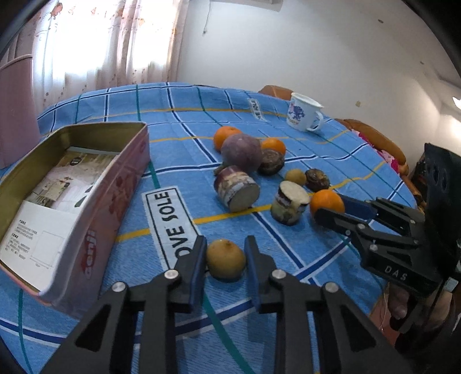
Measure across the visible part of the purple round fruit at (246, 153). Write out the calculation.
Physical span ≈ 4.6 cm
Opposite edges: (222, 144), (262, 159)
Span in the image = √((262 − 222)² + (159 − 144)²) = 43 px
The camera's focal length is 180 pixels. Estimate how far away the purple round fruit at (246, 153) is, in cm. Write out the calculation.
Distance = focal length × physical span ÷ span in the image = 180 × 4.6 ÷ 43 = 19.3 cm
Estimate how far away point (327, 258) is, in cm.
13.5
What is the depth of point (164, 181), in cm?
17.5
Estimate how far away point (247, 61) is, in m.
1.880
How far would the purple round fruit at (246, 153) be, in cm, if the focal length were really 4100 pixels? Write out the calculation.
Distance = focal length × physical span ÷ span in the image = 4100 × 4.6 ÷ 43 = 438.6 cm
